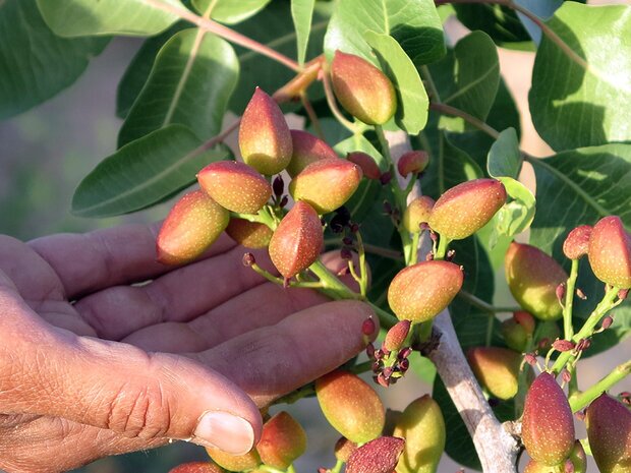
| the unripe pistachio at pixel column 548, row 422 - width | 1.3 centimeters |
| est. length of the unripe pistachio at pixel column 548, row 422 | 2.3 centimeters |
